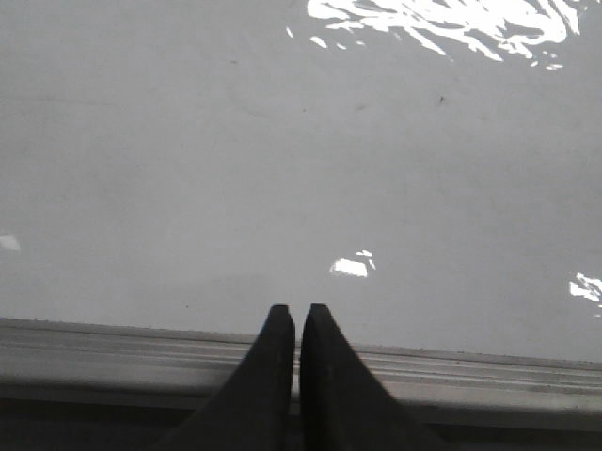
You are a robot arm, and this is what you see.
For the log: distance between point 456,35 and point 250,377? Give it in meters. Roughly is fine.
Answer: 0.15
For the log: distance between point 451,325 and point 182,354? Give it in meters. Roughly is fine.
Answer: 0.10
For the log: distance between point 578,256 and point 173,80? Give it in meters. Roughly is fine.
Answer: 0.17
